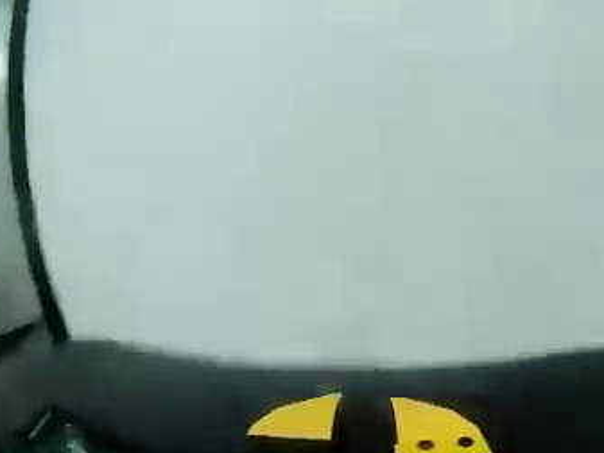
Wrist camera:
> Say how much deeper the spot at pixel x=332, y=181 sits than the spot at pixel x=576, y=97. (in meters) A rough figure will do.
Approximately 0.15 meters
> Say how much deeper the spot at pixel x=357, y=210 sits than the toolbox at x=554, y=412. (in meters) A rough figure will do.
Approximately 0.18 meters
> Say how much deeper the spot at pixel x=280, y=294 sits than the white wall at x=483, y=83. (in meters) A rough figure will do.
Approximately 0.18 meters
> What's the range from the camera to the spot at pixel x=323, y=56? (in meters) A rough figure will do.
Approximately 0.41 meters
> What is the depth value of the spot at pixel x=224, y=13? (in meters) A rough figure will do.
Approximately 0.46 meters
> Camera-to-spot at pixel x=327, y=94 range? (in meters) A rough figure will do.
Approximately 0.42 meters
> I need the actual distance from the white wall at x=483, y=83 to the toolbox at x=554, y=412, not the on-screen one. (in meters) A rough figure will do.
Approximately 0.34 meters
